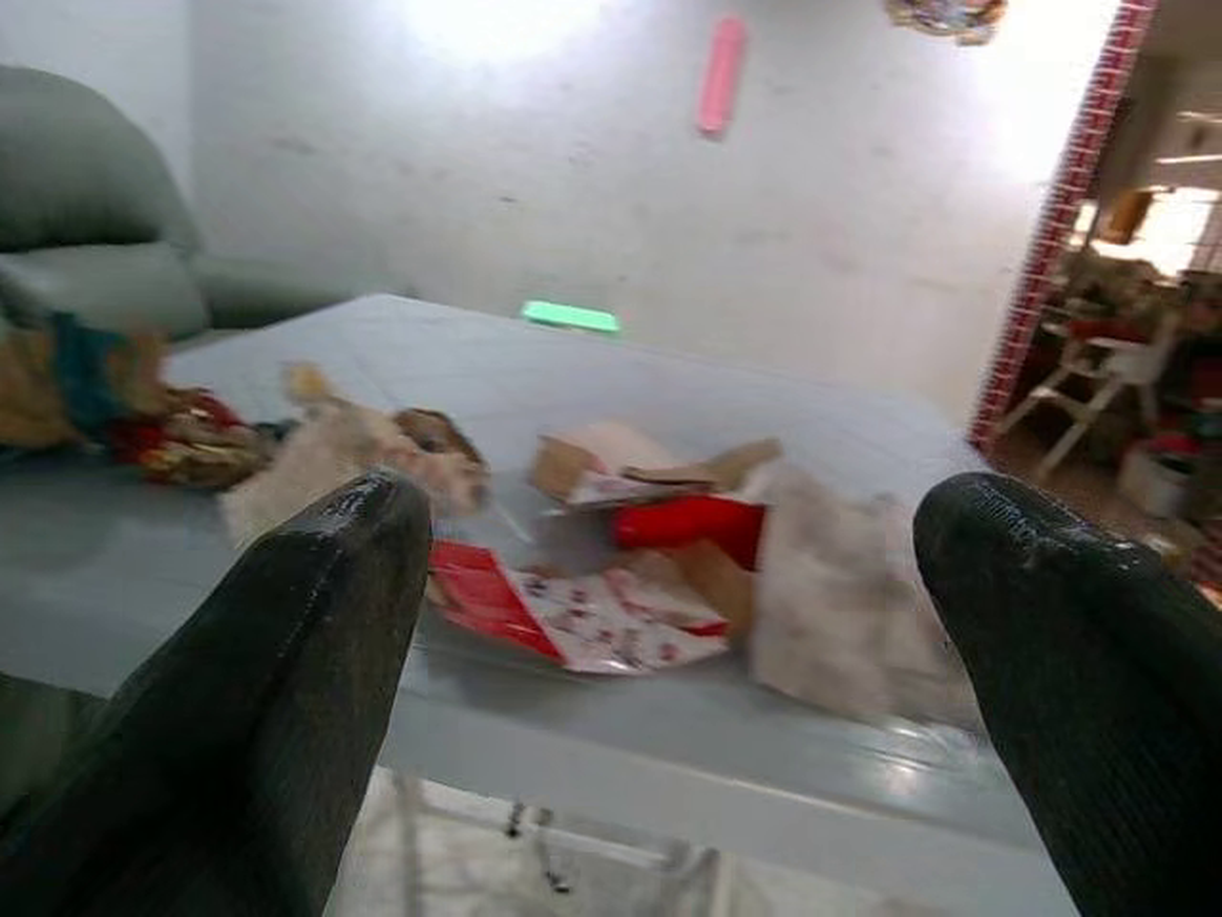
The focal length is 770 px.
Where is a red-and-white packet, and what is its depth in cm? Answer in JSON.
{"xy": [613, 621], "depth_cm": 40.2}
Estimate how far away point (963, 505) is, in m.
0.09
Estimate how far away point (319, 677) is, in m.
0.07
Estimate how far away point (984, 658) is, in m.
0.09
